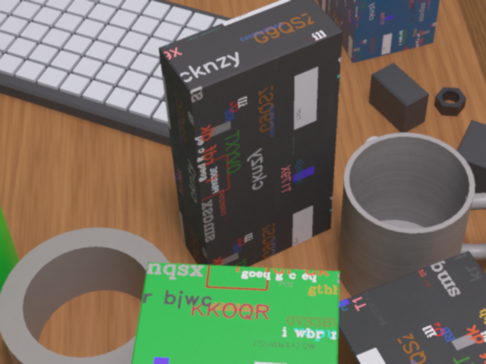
The camera is separated from the block near x=398, y=98 by 71.3 cm.
The depth at the nut near x=449, y=96 is 74.9 cm.
The nearer to the camera, of the spot at pixel x=337, y=305 and the box near x=254, y=131, is the spot at pixel x=337, y=305.
